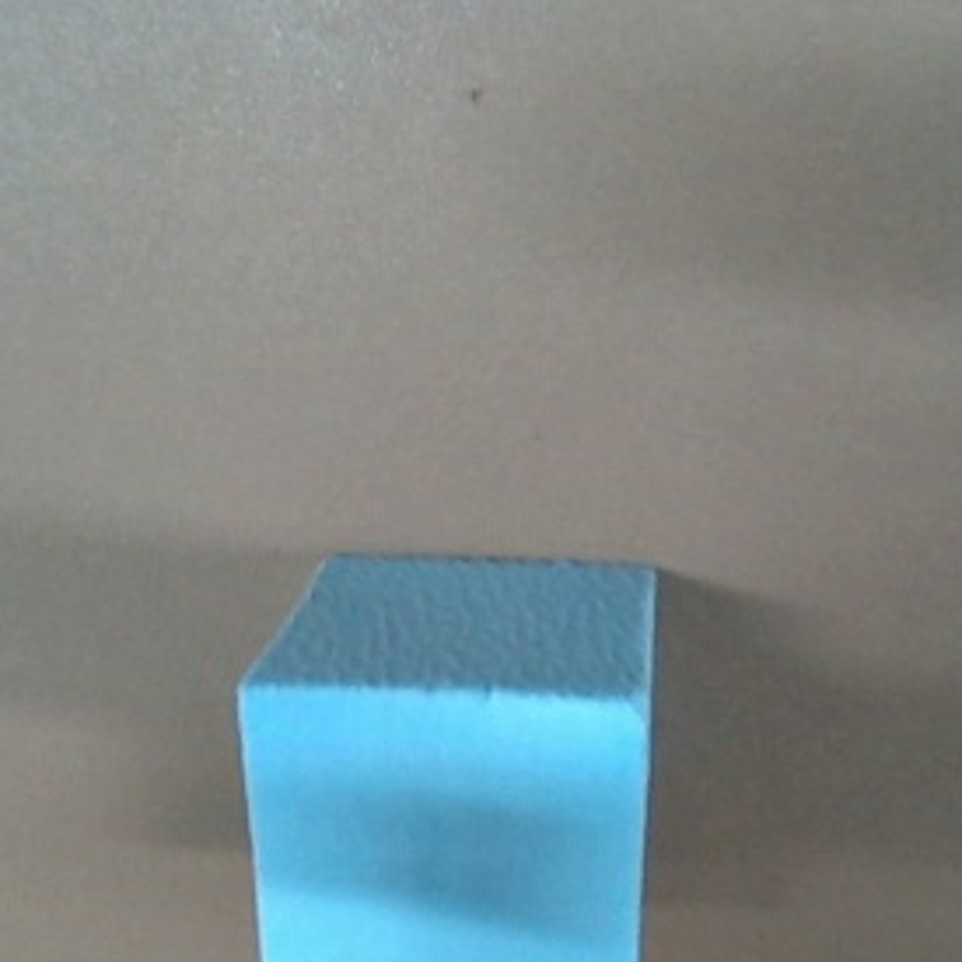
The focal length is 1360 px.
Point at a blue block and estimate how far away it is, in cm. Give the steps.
Position in the image: (446, 711)
Edges: (249, 798), (644, 813)
Size in the image = sqrt((644 - 249)^2 + (813 - 798)^2) = 395 px
Real size: about 5.4 cm
Distance from the camera = focal length * real size / size in the image = 1360 * 5.4 / 395 = 18.6 cm
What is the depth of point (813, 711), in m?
0.24
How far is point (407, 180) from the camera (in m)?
0.21
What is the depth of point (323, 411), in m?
0.22
